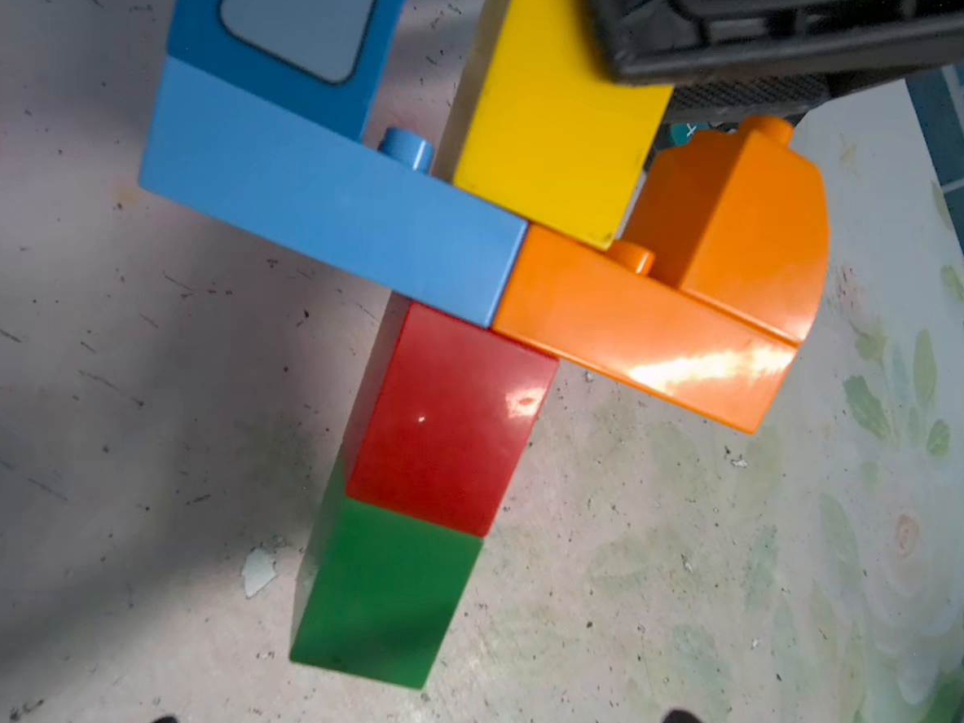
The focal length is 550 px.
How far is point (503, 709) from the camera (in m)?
0.189
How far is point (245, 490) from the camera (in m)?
0.158
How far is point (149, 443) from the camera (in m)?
0.148
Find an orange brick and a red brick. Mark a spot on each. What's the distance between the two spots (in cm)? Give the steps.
Orange brick: pixel (741, 216), depth ~ 9.9 cm
Red brick: pixel (448, 419), depth ~ 10.3 cm
Difference in the image plane ~ 6.3 cm
Depth difference = 10.3 - 9.9 = 0.4 cm
Distance = sqrt(difference in the image plane**2 + depth difference**2) = sqrt(6.3**2 + 0.4**2) = 6.3 cm
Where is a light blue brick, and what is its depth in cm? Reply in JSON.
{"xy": [336, 209], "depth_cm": 8.8}
